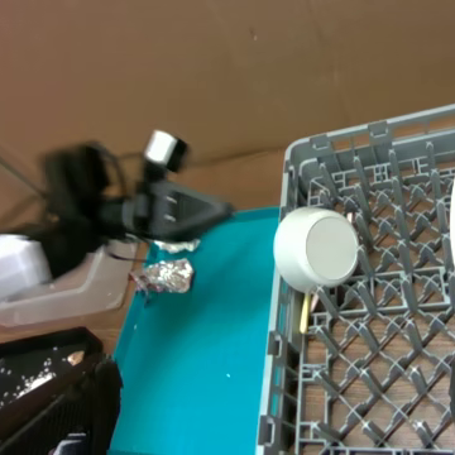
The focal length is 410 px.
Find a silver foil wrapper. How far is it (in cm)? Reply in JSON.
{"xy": [166, 277], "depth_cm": 70.4}
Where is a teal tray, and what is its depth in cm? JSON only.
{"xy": [191, 345], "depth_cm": 64.2}
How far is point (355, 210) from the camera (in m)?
0.658
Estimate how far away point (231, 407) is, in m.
0.560
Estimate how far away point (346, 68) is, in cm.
67.8
